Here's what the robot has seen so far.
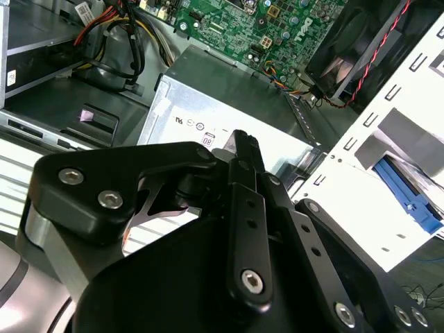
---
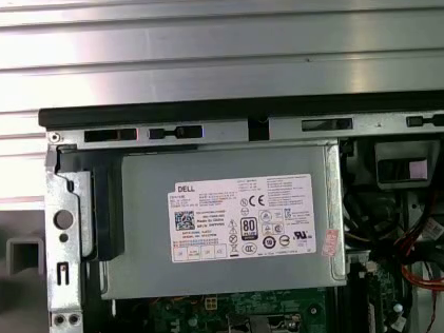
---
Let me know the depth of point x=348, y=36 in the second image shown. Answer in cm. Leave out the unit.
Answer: 38.9
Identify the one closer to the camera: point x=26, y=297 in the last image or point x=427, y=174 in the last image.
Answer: point x=427, y=174 in the last image
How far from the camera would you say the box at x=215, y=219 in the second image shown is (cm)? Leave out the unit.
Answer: 22.1
